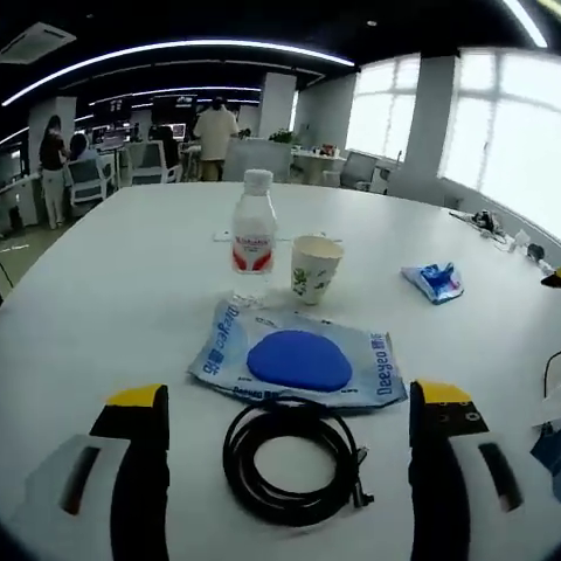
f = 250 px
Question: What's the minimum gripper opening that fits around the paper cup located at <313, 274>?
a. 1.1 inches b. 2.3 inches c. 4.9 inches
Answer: b

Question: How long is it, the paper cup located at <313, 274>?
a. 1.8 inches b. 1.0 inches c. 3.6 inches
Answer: c

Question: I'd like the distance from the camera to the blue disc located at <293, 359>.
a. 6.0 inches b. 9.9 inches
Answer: b

